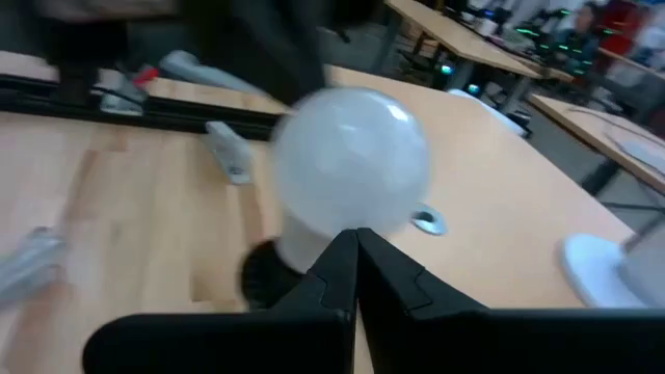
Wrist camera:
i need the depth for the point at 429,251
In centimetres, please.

51.5

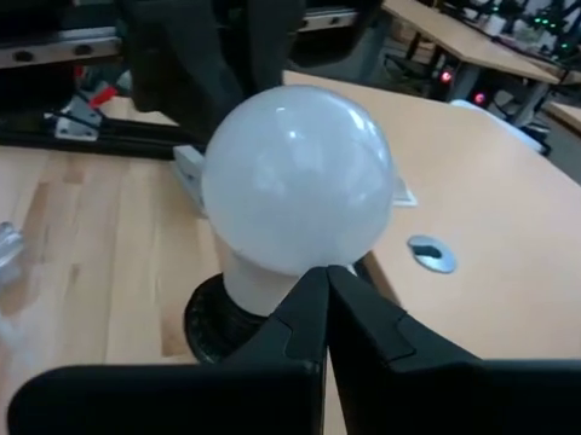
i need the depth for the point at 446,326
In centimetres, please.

46.1

